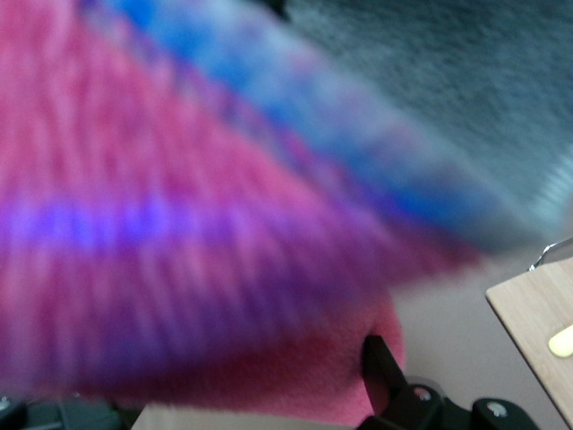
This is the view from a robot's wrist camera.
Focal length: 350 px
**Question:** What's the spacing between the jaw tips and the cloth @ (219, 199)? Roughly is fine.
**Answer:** 3 inches

